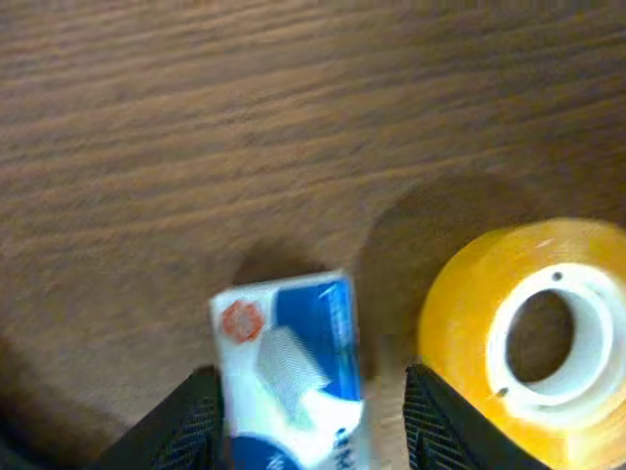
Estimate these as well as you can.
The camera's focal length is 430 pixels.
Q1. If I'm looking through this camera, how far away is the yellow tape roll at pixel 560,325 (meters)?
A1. about 0.110 meters

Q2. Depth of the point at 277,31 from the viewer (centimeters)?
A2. about 11.4 centimeters

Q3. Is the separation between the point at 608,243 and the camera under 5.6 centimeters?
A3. no

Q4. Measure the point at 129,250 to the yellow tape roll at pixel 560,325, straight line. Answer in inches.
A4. about 4.5 inches

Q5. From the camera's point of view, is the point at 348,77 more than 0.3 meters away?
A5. no

